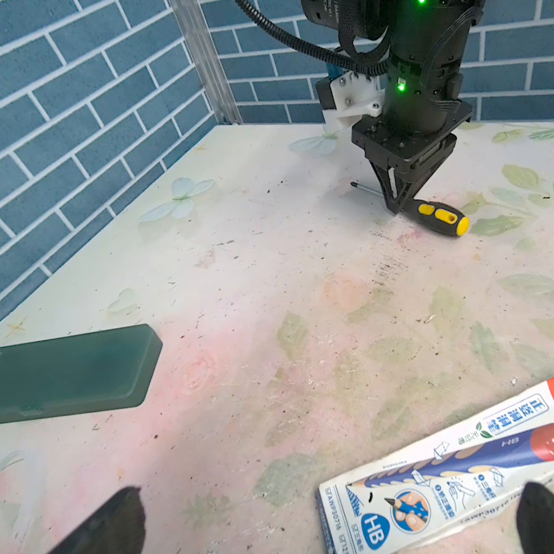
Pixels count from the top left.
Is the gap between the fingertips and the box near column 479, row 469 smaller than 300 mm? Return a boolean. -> true
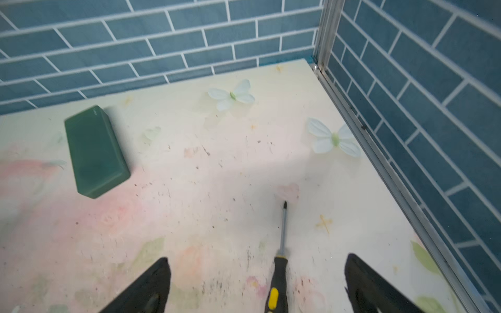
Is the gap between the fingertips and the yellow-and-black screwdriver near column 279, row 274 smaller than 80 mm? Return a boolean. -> false
